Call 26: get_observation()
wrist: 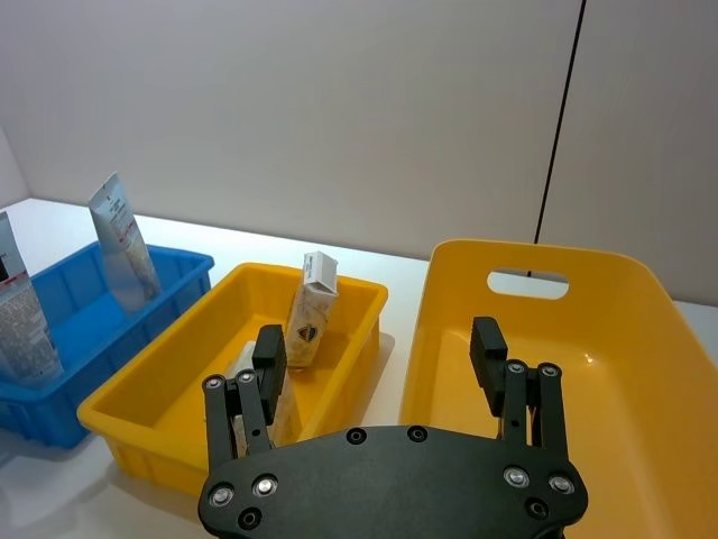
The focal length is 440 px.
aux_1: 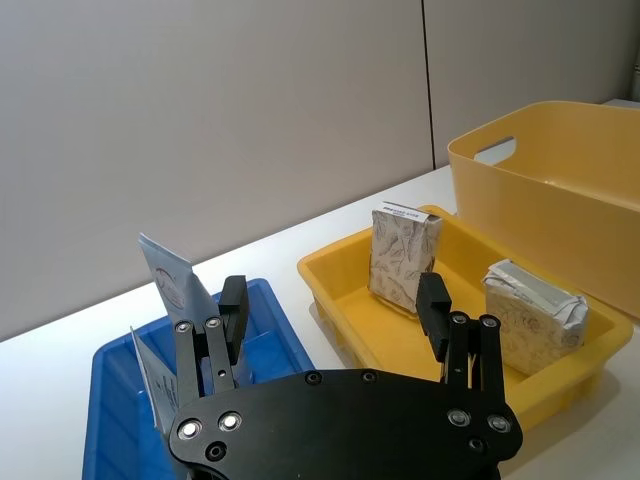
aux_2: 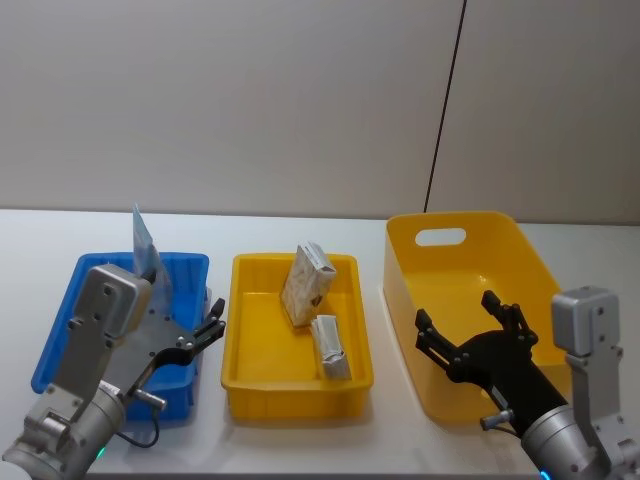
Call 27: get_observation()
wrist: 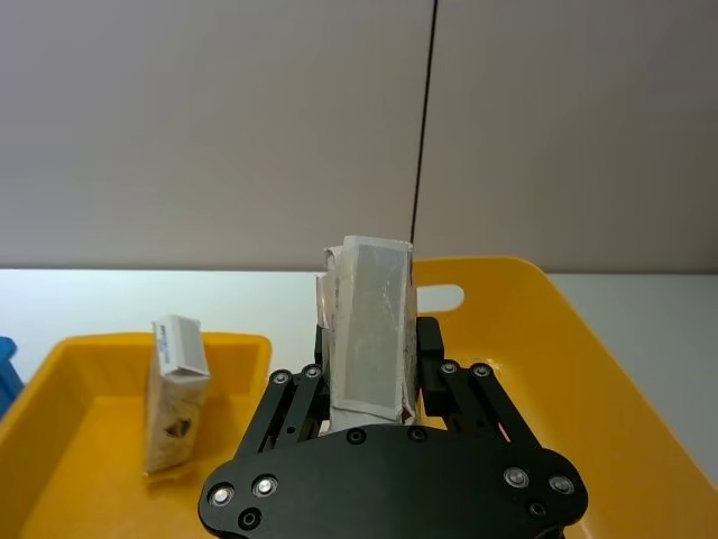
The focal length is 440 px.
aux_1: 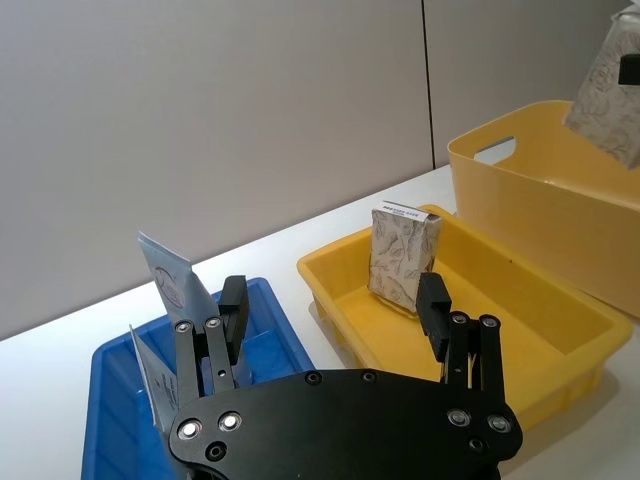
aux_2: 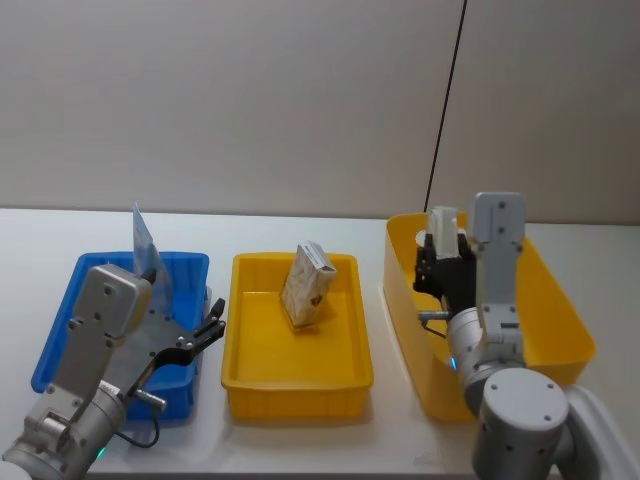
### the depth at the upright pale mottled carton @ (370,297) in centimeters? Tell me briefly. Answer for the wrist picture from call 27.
Somewhere near 14.9 centimetres.

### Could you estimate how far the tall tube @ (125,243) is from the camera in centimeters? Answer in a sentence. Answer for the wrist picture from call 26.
The depth is 44.6 centimetres.

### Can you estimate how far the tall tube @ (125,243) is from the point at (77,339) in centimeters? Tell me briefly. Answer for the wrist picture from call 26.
roughly 15.0 centimetres

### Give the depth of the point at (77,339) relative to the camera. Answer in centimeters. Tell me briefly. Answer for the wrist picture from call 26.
Estimated at 50.3 centimetres.

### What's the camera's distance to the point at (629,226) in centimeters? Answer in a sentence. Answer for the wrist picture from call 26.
The camera is 56.0 centimetres from the point at (629,226).

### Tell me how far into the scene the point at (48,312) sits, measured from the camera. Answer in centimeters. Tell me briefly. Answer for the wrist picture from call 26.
Somewhere near 50.9 centimetres.

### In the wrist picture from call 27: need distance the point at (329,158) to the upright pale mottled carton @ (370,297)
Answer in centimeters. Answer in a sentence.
That's roughly 38.2 centimetres.

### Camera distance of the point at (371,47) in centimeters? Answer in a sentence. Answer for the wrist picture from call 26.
I'd estimate 54.2 centimetres.

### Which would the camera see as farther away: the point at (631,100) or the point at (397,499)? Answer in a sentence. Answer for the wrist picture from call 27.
The point at (631,100) is the more distant one.

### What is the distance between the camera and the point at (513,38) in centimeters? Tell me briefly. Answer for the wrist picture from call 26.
Maybe 48.2 centimetres.

